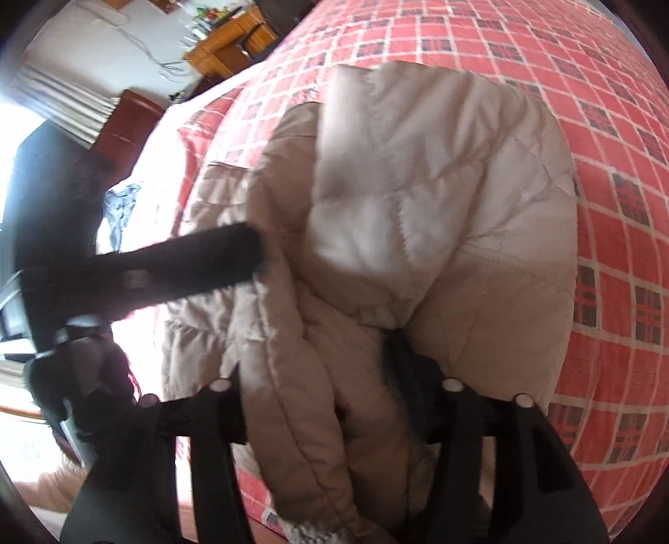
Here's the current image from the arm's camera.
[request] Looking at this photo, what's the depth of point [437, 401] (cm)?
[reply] That's 7.5 cm.
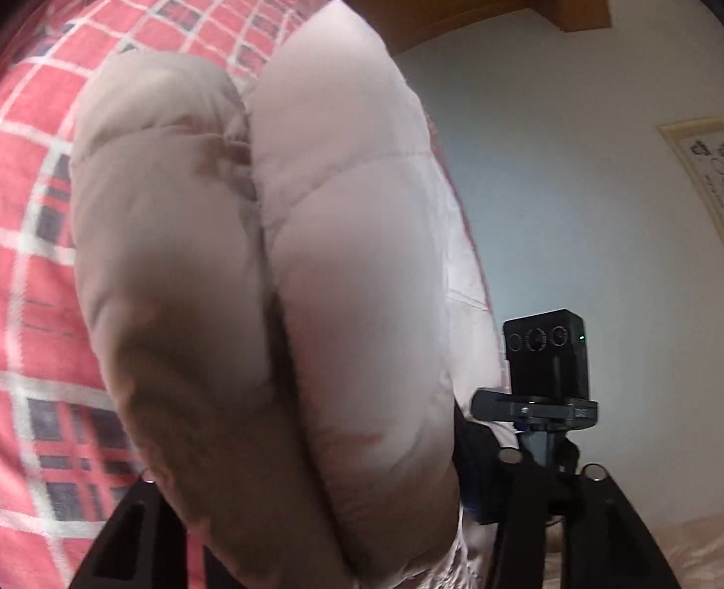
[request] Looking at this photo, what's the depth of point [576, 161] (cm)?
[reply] That's 100.6 cm.
